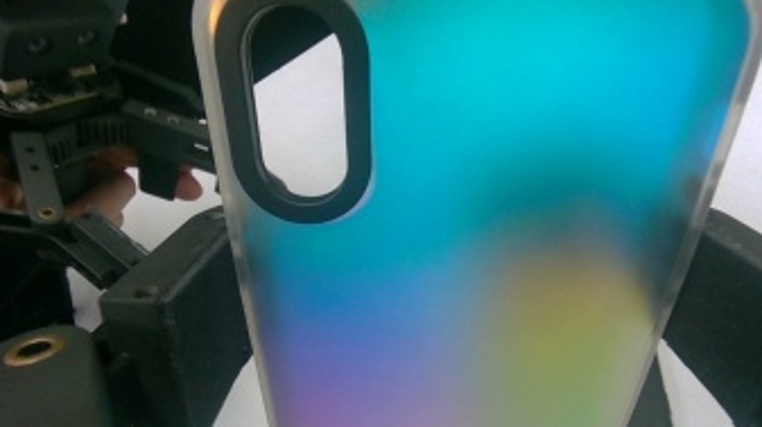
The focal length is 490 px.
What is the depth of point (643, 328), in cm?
8.1
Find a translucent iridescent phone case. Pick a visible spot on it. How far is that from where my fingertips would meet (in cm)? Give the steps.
Where the fingertips would meet: pixel (456, 265), depth: about 11.2 cm
Translucent iridescent phone case: pixel (460, 285), depth: about 7.4 cm
Ahead = object depth - fingertip depth = 7.4 - 11.2 = -3.8 cm
Right of the fingertips: about -0.2 cm
Down from the fingertips: about 0.1 cm
Total distance = sqrt(ahead^2 + right^2 + down^2) = sqrt((-3.8)^2 + (-0.2)^2 + 0.1^2) = 3.8 cm
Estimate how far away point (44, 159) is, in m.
0.18
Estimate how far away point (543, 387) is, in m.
0.09
